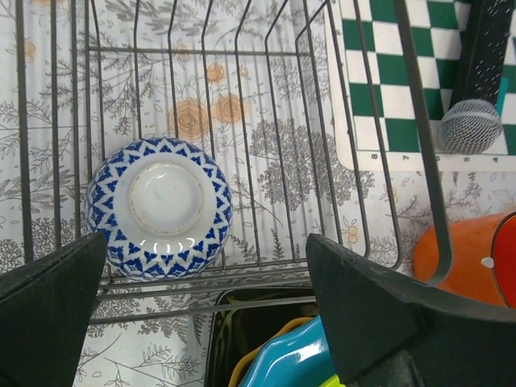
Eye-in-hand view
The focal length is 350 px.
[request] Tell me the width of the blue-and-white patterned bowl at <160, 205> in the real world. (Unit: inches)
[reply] Width-wise, the blue-and-white patterned bowl at <160, 205> comes in at 4.0 inches.
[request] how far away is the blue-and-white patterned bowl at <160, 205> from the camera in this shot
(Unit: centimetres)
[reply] The depth of the blue-and-white patterned bowl at <160, 205> is 22.1 centimetres.
